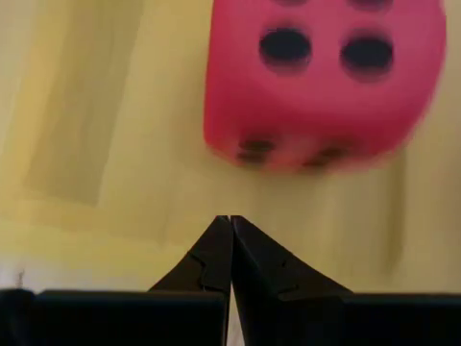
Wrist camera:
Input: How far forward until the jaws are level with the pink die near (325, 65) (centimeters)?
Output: I'd say 0.7cm.
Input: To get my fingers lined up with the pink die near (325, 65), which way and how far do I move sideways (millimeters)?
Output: 28mm to the right, more or less.
